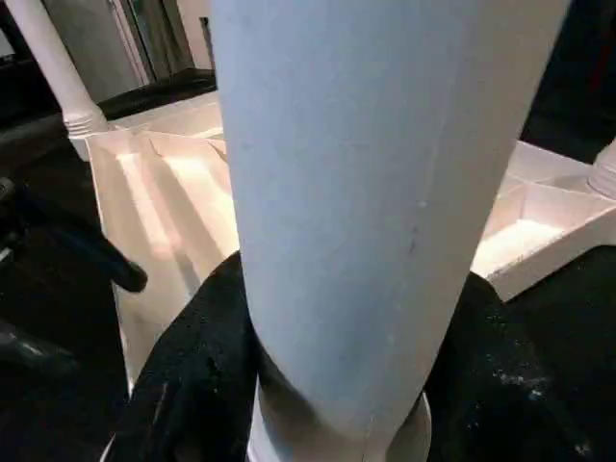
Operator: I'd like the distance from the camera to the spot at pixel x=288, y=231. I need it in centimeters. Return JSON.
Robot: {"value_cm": 5.7}
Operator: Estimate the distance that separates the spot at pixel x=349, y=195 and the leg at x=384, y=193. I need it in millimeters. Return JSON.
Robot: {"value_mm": 4}
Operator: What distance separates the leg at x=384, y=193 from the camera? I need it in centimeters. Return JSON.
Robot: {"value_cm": 4.9}
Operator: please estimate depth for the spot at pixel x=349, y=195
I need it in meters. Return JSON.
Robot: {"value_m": 0.050}
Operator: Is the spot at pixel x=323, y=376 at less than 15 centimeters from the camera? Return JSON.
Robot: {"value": true}
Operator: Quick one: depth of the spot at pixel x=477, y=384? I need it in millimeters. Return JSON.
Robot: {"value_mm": 66}
